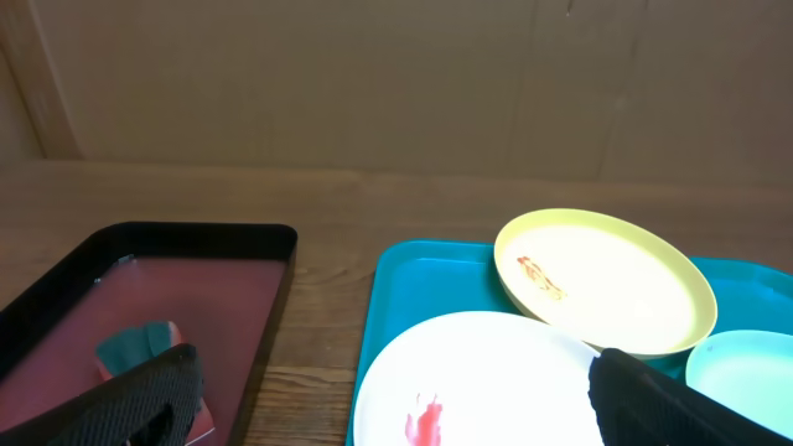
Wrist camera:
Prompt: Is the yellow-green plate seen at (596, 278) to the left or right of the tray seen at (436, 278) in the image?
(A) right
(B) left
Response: (A)

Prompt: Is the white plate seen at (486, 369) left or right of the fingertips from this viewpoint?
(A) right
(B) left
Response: (A)

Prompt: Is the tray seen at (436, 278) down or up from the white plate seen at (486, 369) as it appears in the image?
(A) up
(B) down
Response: (A)

